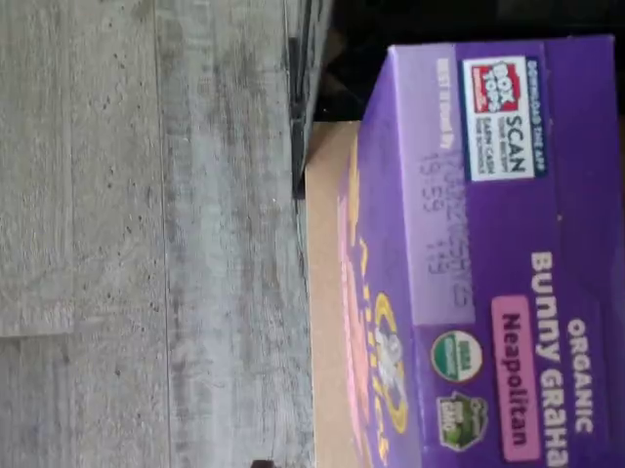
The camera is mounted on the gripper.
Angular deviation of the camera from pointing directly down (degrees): 7
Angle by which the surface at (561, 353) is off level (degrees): 2
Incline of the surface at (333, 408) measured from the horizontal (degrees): 5
